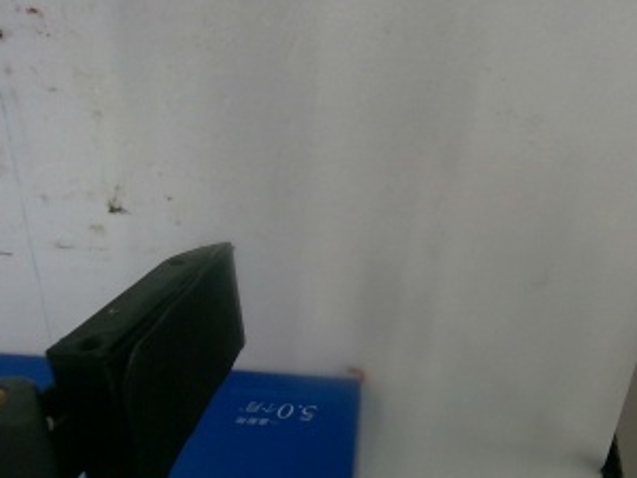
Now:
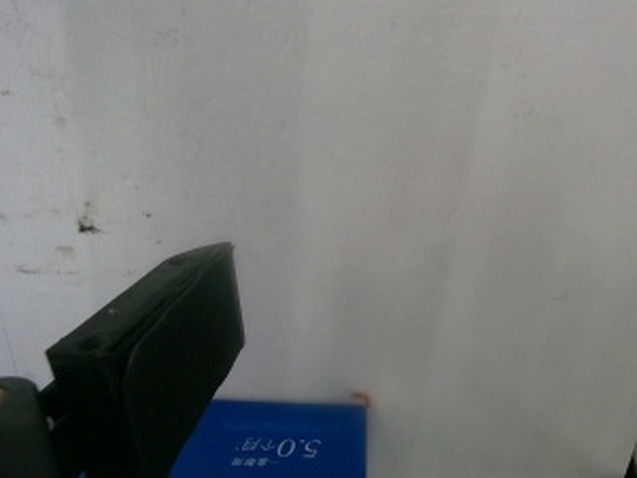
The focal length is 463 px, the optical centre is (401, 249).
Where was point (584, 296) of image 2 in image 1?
[565, 283]
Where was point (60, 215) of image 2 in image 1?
[93, 197]
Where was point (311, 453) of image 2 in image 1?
[307, 417]
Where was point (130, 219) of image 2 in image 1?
[153, 202]
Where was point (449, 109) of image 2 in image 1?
[437, 108]
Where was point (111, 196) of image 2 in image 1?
[138, 181]
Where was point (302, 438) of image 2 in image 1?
[300, 404]
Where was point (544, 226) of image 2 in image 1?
[526, 216]
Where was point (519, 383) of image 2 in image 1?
[503, 365]
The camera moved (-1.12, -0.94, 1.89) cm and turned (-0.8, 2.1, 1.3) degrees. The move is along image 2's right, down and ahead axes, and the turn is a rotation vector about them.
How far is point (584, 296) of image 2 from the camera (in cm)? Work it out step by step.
Match in image 1: (565, 283)
Lens distortion: small
Without the rotation = (565, 283) rotated by (0.8, -2.1, -1.3) degrees = (547, 273)
Parallax in x = 547 - 584 = -37 px
Pixels from centre = 547 - 401 = 146 px
Depth = (focal length × move right - pixels from centre × move ahead) / parallax = (463 × (-1.12) - 146 × 1.89) / (-37) = (-518.56 - 275.94) / (-37) = -794.5 / (-37) = 21.5 cm
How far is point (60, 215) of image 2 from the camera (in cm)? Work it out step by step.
Match in image 1: (93, 197)
Lens distortion: small
Without the rotation = (93, 197) rotated by (0.8, -2.1, -1.3) degrees = (66, 196)
Parallax in y = 196 - 215 = -19 px
Pixels from centre = 196 - 249 = -53 px
Depth = (focal length × move down - pixels from centre × move ahead) / parallax = (463 × (-0.94) - (-53) × 1.89) / (-19) = (-435.22 - (-100.17)) / (-19) = -335.05 / (-19) = 17.6 cm
